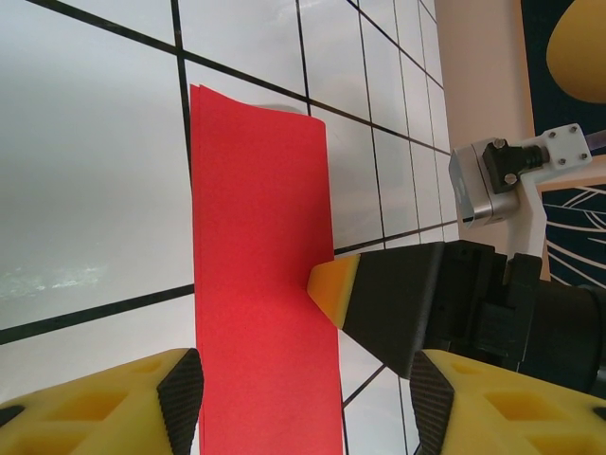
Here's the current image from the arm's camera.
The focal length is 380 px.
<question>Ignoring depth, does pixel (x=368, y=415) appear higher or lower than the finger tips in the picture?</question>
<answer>Pixel (x=368, y=415) is lower in the picture.</answer>
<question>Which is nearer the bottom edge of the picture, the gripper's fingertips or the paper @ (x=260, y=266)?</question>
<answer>The gripper's fingertips are nearer the bottom of the picture than the paper @ (x=260, y=266).</answer>
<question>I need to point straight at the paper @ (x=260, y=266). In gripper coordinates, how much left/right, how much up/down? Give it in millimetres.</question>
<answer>The in-plane displacement from the gripper axis to the paper @ (x=260, y=266) amounts to 22 millimetres to the left and 29 millimetres down.</answer>
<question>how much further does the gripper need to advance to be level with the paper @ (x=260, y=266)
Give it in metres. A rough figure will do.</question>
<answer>The gripper's remaining advance to be level with the paper @ (x=260, y=266) is 0.09 metres.</answer>
